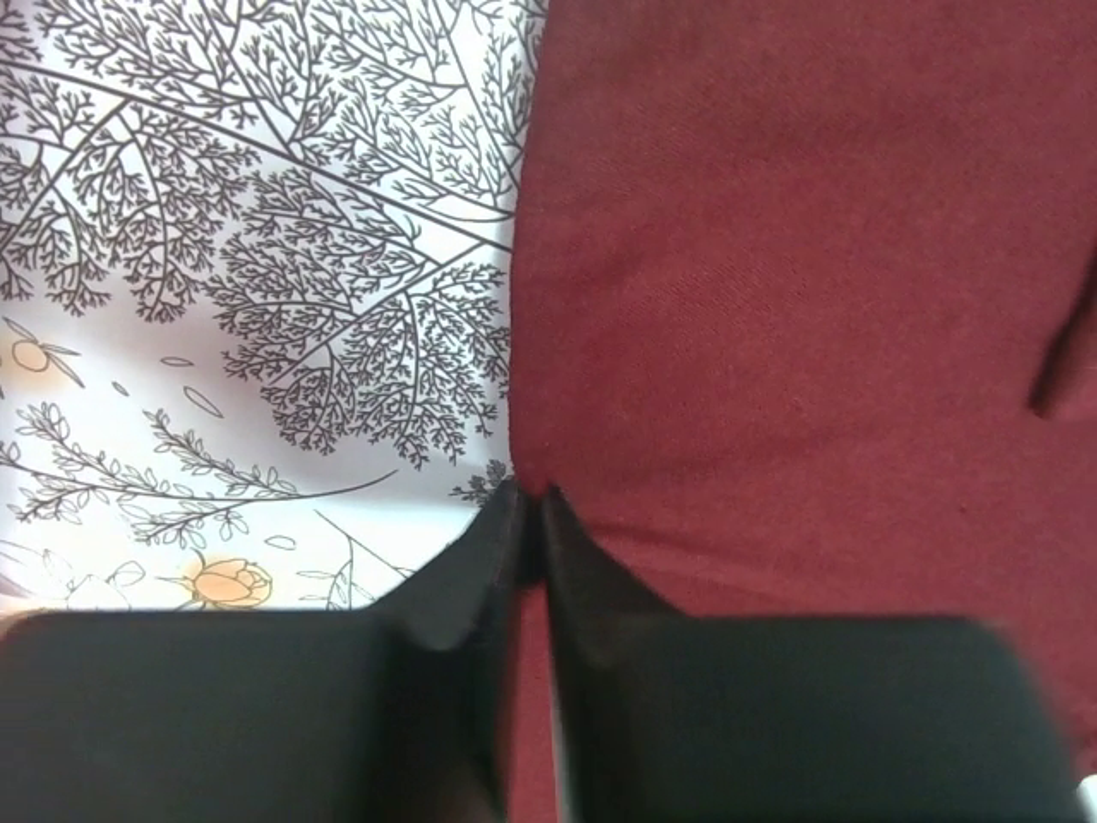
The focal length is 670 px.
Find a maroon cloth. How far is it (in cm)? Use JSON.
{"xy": [806, 239], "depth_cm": 11.8}
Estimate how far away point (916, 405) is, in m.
0.14
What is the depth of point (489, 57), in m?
0.11
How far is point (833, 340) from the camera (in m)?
0.13
